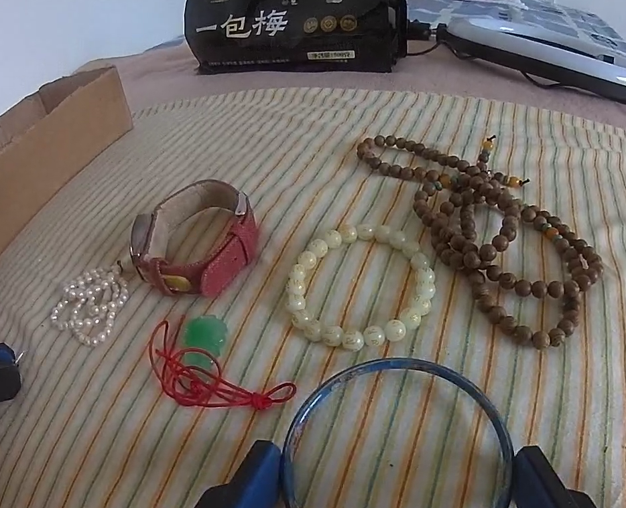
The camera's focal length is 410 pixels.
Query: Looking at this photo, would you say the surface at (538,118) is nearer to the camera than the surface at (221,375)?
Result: no
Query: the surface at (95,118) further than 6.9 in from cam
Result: yes
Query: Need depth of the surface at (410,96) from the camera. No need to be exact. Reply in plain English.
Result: Somewhere near 12 in.
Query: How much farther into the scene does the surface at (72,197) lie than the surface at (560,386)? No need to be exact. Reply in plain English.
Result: The gap is 6 in.
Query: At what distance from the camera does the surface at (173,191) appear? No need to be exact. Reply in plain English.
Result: It's about 9 in away.
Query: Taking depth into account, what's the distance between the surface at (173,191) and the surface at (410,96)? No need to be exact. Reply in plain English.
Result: It comes to 7 in.
